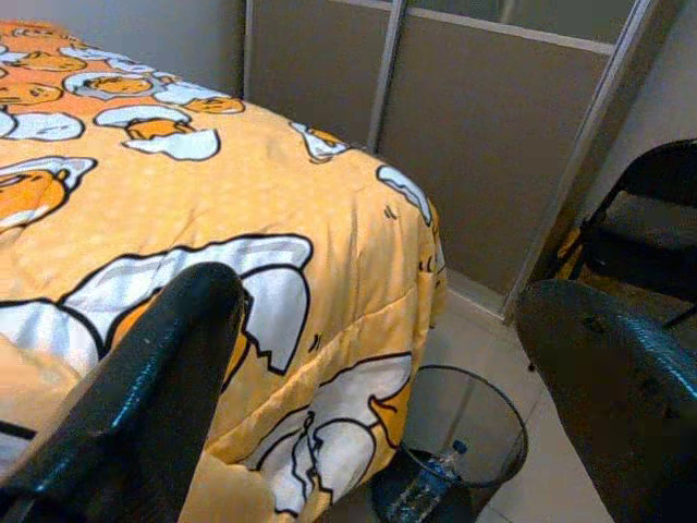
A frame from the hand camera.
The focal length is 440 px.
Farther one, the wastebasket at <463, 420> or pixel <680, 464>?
wastebasket at <463, 420>
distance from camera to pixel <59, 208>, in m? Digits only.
0.437
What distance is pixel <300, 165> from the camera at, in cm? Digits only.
62.7
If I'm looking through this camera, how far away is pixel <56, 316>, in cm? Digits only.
34.0
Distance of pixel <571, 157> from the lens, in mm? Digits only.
1130
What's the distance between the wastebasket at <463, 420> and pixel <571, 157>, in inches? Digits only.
28.5
